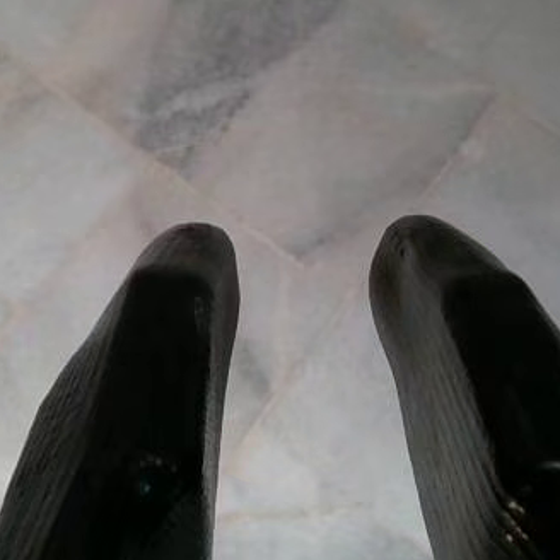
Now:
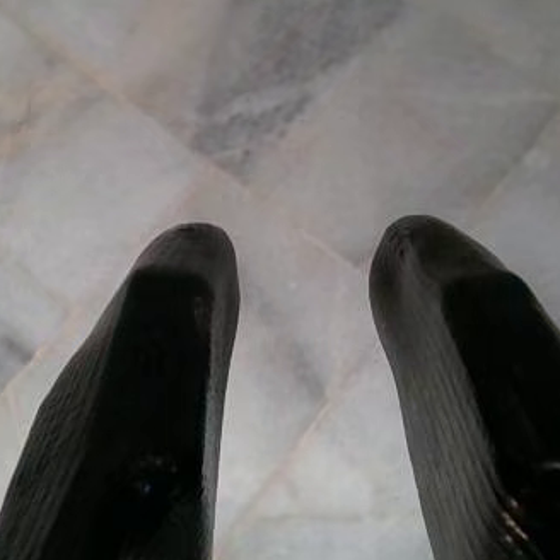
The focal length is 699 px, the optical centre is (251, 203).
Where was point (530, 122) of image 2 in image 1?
[465, 113]
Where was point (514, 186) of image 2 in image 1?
[451, 177]
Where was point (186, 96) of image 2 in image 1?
[129, 93]
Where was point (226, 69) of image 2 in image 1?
[168, 66]
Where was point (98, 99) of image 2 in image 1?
[40, 98]
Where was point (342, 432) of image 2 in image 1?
[286, 426]
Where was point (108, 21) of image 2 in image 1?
[50, 20]
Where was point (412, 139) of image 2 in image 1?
[351, 132]
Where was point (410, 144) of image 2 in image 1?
[350, 137]
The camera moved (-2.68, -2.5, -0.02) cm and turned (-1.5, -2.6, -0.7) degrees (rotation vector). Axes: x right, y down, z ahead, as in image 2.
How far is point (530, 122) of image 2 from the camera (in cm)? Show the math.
Match in image 1: (465, 113)
Lens distortion: small
Corrected for the turn = (465, 113) rotated by (1.5, 2.6, 0.7) degrees = (502, 96)
Shift in x = 502 - 530 = -28 px
Pixels from centre = 502 - 251 = 251 px
Depth = (focal length · move right - pixels from centre · move ahead) / shift = (699 · (-2.68) - 251 · (-0.02)) / (-28) = (-1873.32 - (-5.02)) / (-28) = -1868.3 / (-28) = 66.7 cm
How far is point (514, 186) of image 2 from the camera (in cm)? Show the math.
Match in image 1: (451, 177)
Lens distortion: small
Corrected for the turn = (451, 177) rotated by (1.5, 2.6, 0.7) degrees = (486, 161)
Shift in x = 486 - 514 = -28 px
Pixels from centre = 486 - 251 = 235 px
Depth = (focal length · move right - pixels from centre · move ahead) / shift = (699 · (-2.68) - 235 · (-0.02)) / (-28) = (-1873.32 - (-4.7)) / (-28) = -1868.62 / (-28) = 66.7 cm
